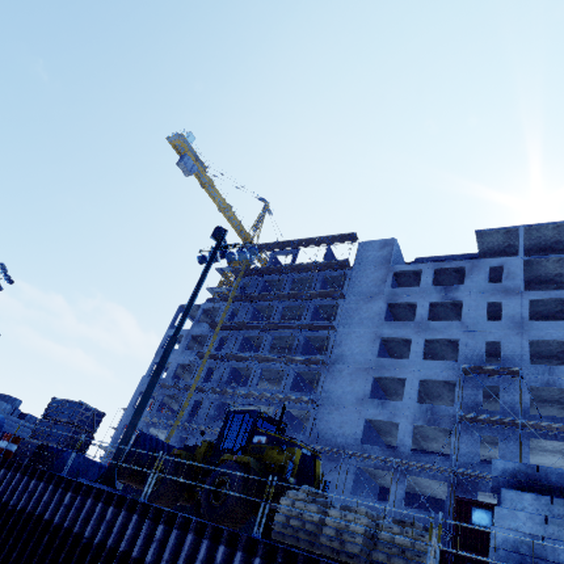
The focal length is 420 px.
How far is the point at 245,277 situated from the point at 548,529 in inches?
1868

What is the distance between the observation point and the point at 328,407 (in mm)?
37047

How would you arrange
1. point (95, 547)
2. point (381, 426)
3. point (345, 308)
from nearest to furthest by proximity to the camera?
1. point (95, 547)
2. point (381, 426)
3. point (345, 308)

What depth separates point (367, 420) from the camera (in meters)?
36.5

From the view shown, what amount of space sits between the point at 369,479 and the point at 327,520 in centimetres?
2987

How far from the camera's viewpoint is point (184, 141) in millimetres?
64517

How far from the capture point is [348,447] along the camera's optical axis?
33907mm

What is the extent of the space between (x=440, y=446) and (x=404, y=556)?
3159 cm

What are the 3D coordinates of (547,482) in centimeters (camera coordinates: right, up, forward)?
(560, -423, 859)

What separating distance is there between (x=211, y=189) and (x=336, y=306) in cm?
3584

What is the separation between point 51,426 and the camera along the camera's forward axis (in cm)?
1619

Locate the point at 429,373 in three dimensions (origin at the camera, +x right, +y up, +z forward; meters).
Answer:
(12.46, -7.78, 34.96)

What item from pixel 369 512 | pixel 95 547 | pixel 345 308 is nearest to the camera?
pixel 369 512

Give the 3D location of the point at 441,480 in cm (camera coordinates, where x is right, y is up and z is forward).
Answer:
(1153, -1441, 2942)

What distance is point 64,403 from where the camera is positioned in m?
16.7

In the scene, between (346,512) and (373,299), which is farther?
(373,299)

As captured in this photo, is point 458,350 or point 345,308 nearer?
point 458,350

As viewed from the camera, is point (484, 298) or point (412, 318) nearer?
point (484, 298)

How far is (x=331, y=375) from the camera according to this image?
39033 millimetres

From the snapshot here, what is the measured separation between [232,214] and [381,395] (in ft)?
146

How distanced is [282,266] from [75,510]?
39215mm

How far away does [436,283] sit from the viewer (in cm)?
4411

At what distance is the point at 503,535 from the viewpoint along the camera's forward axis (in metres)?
7.85
